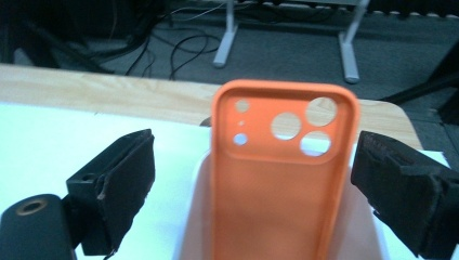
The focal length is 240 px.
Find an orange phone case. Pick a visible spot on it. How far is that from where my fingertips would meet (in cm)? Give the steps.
Where the fingertips would meet: at (247, 147), depth ≈ 11.2 cm
Orange phone case: at (284, 183), depth ≈ 13.8 cm
Ahead = object depth - fingertip depth = 13.8 - 11.2 = 2.6 cm
Right of the fingertips ≈ 2.4 cm
Down from the fingertips ≈ 2.3 cm
Distance = √(ahead² + right² + down²) = √(2.6² + 2.4² + 2.3²) = 4.2 cm
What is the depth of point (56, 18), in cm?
114.9
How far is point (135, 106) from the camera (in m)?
0.325
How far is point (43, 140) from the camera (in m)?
0.265
